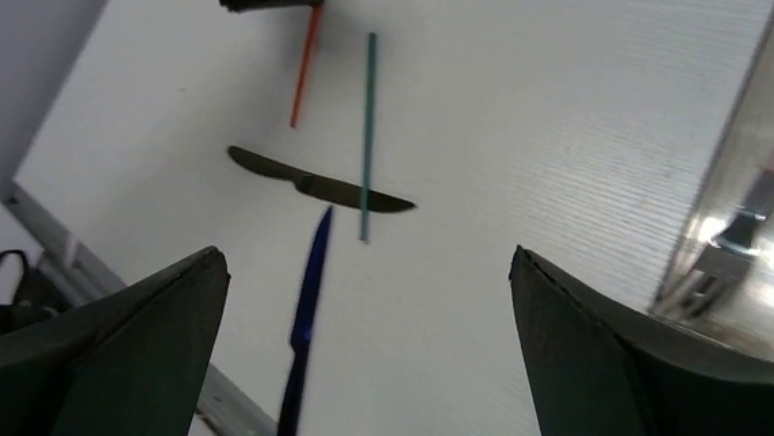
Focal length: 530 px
Query: Euclidean distance, fingertips → the silver fork @ (x=730, y=256)? Reply in plain English.
Result: About 20.3 centimetres from the silver fork @ (x=730, y=256).
Query: do i go right to grab the dark knife @ (x=341, y=192)? Write 1 for yes and 0 for no.
Result: 0
Query: In the direction the gripper is pointing, how far off is the dark knife @ (x=341, y=192)? Reply in plain English.
Result: 20.0 centimetres along the approach axis.
